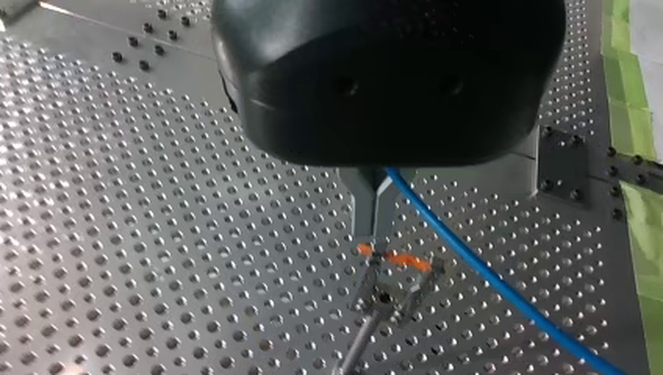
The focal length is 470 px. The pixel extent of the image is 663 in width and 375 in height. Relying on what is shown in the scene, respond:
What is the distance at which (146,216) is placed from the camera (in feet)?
1.286

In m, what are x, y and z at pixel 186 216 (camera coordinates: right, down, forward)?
(-0.125, 0.012, 0.396)

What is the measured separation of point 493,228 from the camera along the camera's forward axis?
434 millimetres

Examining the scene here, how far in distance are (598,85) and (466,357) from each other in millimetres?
421

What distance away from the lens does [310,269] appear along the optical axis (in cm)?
38.5

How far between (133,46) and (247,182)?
0.222 metres

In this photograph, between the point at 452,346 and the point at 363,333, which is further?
the point at 452,346

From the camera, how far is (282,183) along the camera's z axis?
0.429m

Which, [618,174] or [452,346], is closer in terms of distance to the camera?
[452,346]

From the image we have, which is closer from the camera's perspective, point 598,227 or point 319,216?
point 319,216

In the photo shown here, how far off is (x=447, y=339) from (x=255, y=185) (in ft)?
0.680

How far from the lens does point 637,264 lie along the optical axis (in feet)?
1.416

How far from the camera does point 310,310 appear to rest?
1.179 ft

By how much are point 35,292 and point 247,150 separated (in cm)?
20.5

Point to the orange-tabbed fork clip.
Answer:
[408, 260]

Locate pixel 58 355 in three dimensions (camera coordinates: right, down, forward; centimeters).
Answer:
(-18.4, 10.1, 31.4)

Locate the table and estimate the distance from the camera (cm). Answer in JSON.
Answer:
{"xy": [157, 196], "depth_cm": 40.2}

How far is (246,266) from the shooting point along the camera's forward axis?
1.227ft

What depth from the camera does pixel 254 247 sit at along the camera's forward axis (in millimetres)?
385
